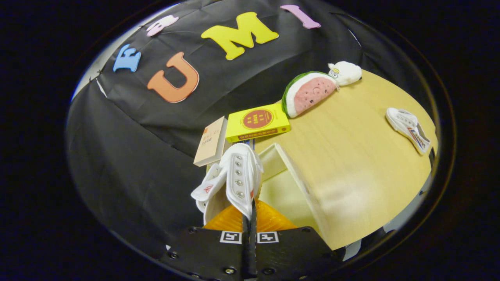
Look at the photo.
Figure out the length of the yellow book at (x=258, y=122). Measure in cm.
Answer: It's 25.8 centimeters long.
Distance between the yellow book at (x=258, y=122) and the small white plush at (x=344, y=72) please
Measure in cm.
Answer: Roughly 51.2 centimeters in a straight line.
